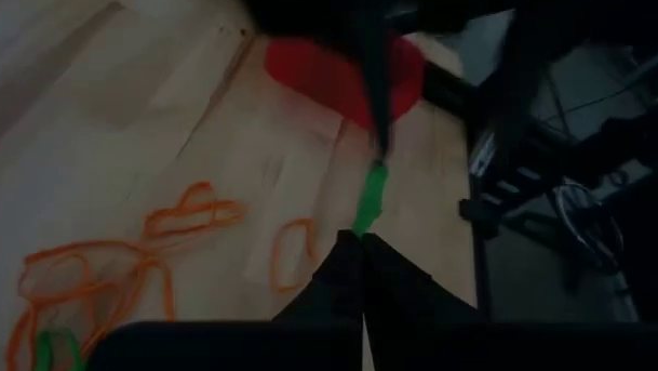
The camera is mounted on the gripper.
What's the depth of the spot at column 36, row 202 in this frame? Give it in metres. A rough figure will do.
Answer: 0.25
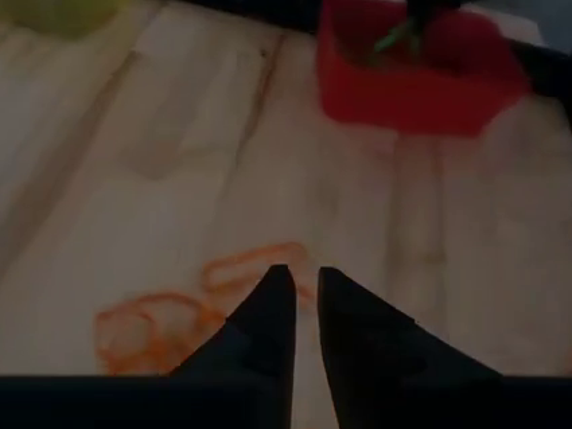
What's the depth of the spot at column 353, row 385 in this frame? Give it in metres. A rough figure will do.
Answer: 0.08
